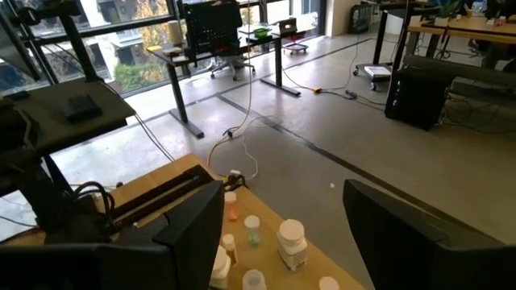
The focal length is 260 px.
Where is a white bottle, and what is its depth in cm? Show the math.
Pixel: (293, 246)
Edges: (291, 219), (294, 270)
Size in pixels = sqrt((294 - 291)^2 + (270 - 219)^2) = 51 px
Physical size: about 8.7 cm
Distance from the camera = focal length * physical size / size in pixels = 260 * 8.7 / 51 = 44.4 cm
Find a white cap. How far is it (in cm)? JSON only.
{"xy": [251, 221], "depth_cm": 45.6}
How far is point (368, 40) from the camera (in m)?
5.147
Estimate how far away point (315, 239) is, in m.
1.640
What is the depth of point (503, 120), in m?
2.588
